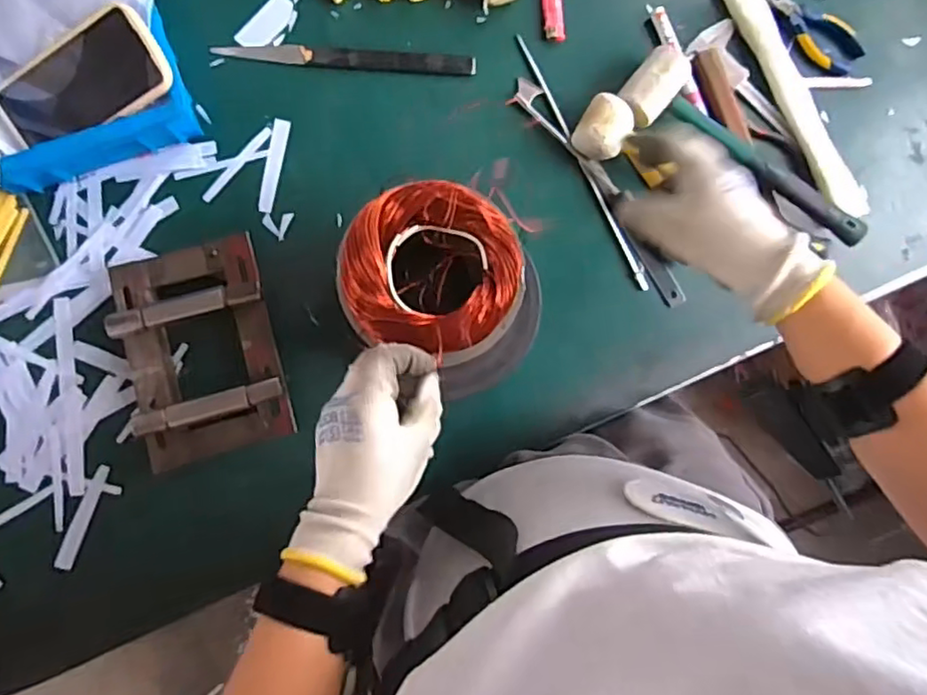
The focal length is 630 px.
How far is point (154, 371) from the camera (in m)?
0.57
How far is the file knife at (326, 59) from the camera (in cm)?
66.1
